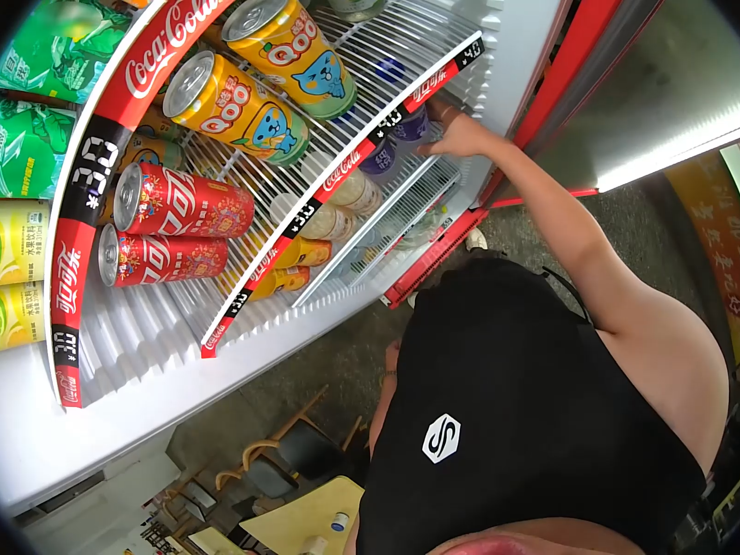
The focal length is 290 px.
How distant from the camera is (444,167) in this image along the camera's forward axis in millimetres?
800

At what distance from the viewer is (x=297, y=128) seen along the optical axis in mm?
233

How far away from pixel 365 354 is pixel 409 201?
1.02m

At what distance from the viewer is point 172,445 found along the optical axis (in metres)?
2.26

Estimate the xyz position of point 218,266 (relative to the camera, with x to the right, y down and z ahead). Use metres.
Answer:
(-0.168, -0.013, 0.284)

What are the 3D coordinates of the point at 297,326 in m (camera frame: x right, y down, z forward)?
(-0.145, 0.097, 0.549)

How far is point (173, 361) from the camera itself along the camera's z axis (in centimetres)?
26.4

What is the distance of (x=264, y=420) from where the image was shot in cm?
187.0

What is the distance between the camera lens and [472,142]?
1.214ft

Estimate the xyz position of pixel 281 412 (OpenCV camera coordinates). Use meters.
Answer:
(-0.651, 0.977, 1.825)

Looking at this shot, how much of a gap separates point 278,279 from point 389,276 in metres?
0.77

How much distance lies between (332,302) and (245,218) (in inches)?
19.93

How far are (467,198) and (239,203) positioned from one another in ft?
3.26

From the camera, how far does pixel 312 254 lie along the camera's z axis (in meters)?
0.45

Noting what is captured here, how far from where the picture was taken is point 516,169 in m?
0.35

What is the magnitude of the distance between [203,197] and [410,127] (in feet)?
0.97

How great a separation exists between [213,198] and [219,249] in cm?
7.6

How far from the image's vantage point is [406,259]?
115.4 cm
